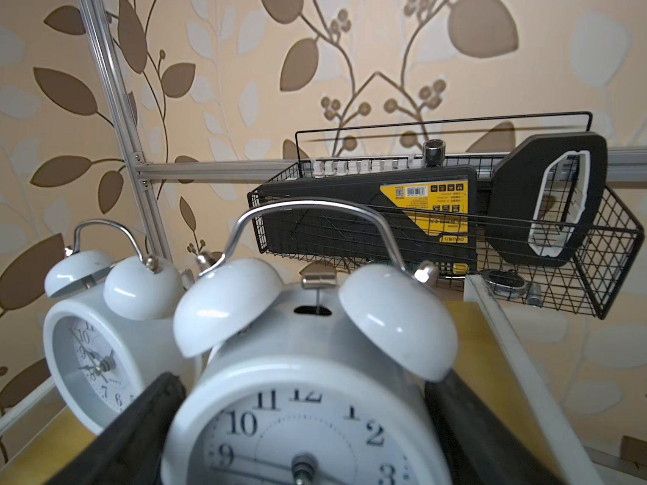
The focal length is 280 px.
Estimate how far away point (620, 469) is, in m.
0.399
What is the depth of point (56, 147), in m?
0.604
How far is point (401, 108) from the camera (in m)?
0.414
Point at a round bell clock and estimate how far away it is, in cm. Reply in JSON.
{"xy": [304, 408], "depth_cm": 6.7}
